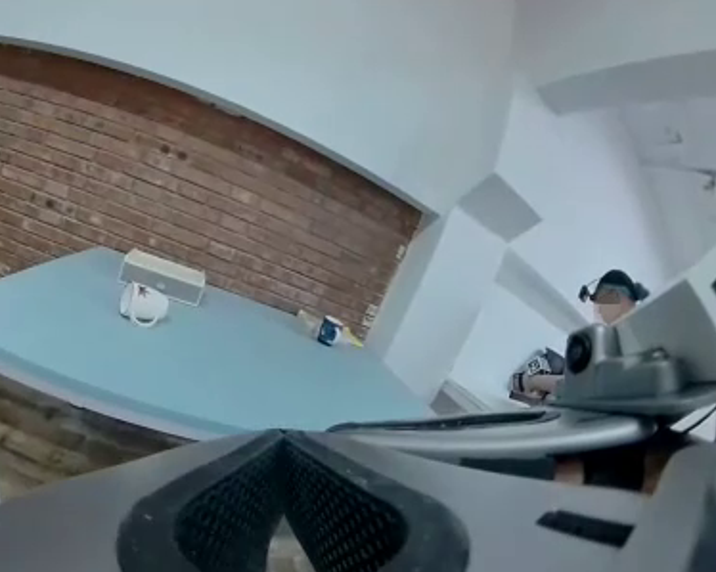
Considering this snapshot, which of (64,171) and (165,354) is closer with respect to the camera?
(165,354)

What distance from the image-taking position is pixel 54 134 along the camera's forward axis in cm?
61.9

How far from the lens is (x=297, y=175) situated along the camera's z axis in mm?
1088

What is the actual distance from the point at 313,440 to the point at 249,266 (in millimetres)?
1076

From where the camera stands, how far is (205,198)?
950 millimetres

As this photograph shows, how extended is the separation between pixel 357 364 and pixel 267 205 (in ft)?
2.236

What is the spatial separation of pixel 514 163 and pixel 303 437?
1.327 m

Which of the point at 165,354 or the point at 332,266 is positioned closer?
the point at 165,354

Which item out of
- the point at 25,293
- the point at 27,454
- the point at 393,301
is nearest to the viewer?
the point at 25,293

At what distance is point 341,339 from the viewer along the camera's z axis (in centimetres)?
113.0

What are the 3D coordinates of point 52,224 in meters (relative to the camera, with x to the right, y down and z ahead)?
(-1.115, -0.252, 0.685)

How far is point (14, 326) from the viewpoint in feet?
0.805

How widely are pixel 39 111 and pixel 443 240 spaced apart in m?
1.703

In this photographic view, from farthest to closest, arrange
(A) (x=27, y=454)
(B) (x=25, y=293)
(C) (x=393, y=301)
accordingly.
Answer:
(C) (x=393, y=301)
(A) (x=27, y=454)
(B) (x=25, y=293)

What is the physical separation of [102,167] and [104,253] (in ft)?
1.111

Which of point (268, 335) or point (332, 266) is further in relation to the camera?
point (332, 266)

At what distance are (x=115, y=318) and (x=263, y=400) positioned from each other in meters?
0.354

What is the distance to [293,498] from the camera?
91mm

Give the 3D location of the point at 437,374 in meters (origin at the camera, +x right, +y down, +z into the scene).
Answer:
(0.388, 0.413, 1.383)

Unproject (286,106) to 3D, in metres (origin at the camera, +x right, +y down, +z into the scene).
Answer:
(-0.217, -0.626, 0.888)

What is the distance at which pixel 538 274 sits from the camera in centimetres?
161.1

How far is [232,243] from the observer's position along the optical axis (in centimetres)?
103.3

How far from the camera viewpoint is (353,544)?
0.223ft
